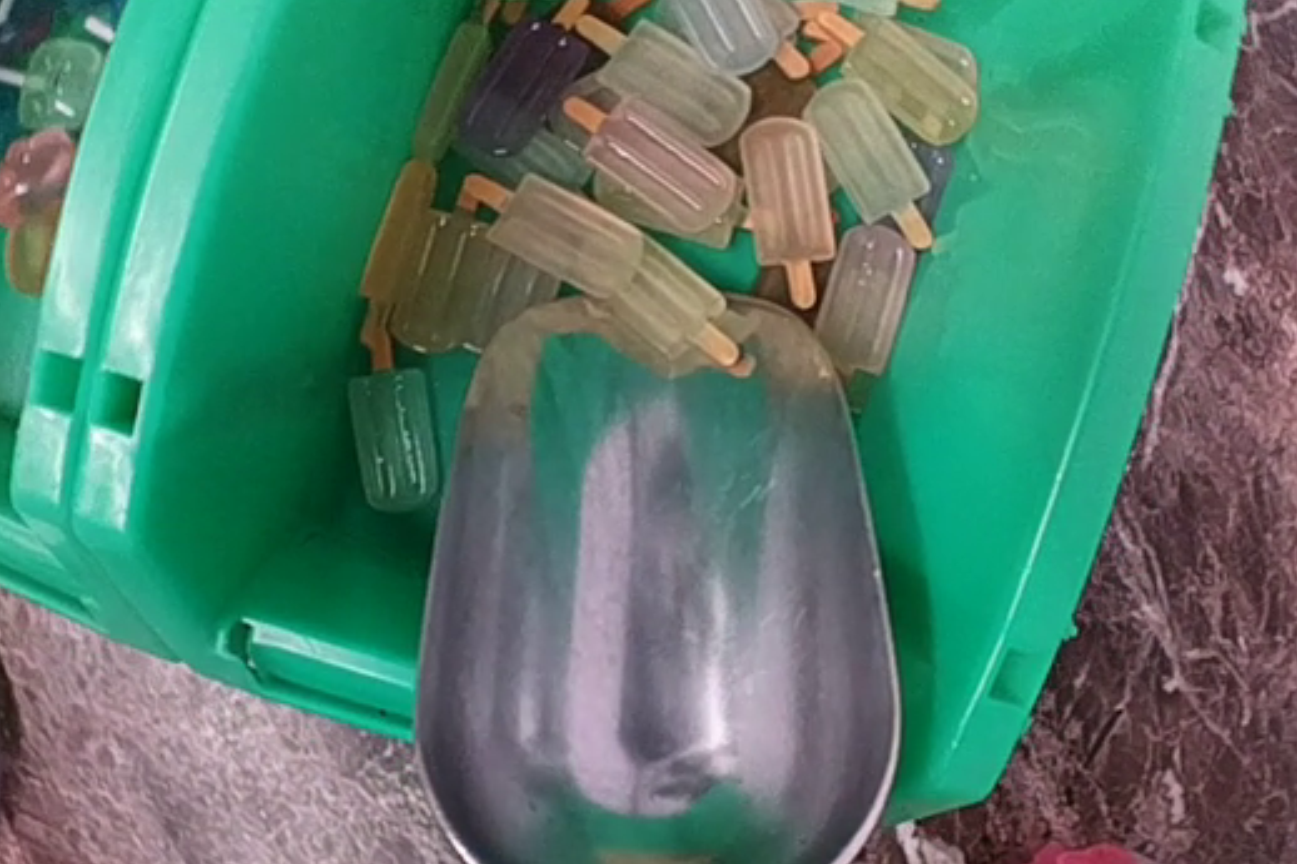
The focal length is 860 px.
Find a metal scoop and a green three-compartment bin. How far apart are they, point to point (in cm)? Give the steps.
Metal scoop: at (657, 725), depth ≈ 10.3 cm
Green three-compartment bin: at (166, 494), depth ≈ 9.5 cm
Gap in the image plane ≈ 6.7 cm
Depth gap = 10.3 − 9.5 = 0.8 cm
Distance = √(gap in the image plane² + depth gap²) = √(6.7² + 0.8²) = 6.7 cm
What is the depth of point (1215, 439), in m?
0.185
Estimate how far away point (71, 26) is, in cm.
13.4
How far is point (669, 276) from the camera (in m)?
0.146
